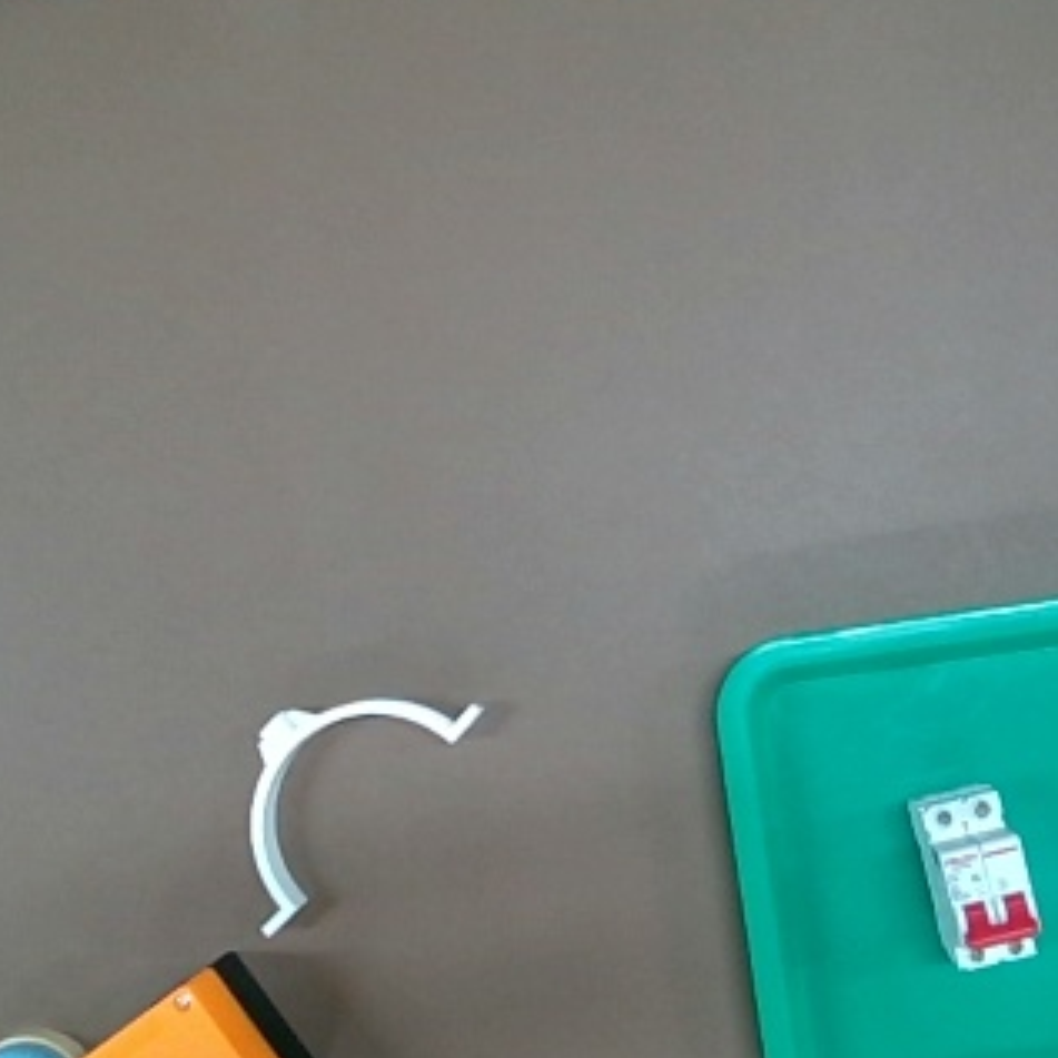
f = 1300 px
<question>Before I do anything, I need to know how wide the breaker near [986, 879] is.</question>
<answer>~41 mm.</answer>
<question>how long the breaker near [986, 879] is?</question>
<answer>~75 mm.</answer>
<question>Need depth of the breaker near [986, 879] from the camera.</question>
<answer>~556 mm.</answer>
